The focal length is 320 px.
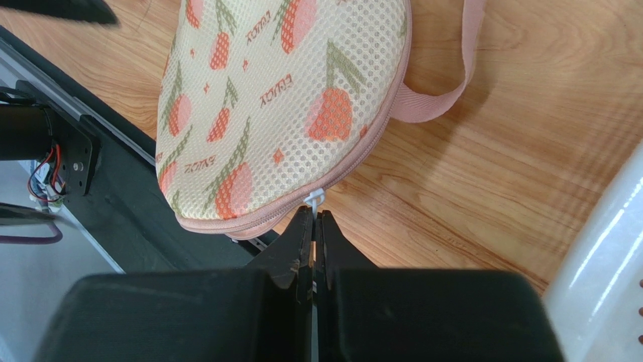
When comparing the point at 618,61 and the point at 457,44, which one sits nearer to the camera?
the point at 618,61

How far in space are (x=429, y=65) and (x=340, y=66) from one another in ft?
0.221

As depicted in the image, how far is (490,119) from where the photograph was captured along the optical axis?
0.161m

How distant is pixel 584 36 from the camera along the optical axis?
140 mm

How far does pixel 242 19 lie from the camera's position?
17.6cm

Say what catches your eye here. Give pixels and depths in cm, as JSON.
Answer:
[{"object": "pink strap", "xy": [434, 106], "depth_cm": 16.8}]

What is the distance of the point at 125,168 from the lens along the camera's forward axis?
0.325m

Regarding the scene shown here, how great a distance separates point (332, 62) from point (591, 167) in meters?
0.124

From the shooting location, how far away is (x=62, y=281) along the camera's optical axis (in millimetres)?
414

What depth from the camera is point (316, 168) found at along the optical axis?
0.424ft

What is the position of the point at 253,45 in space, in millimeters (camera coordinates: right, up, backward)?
(-34, 70, -169)

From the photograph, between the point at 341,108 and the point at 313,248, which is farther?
the point at 341,108

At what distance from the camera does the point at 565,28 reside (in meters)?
0.143

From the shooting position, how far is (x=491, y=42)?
15.8cm

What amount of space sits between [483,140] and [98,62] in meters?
0.375

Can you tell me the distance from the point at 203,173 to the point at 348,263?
0.108 metres

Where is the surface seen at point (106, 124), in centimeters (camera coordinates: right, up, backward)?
(-22.7, 5.9, -34.6)

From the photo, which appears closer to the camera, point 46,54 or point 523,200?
point 523,200
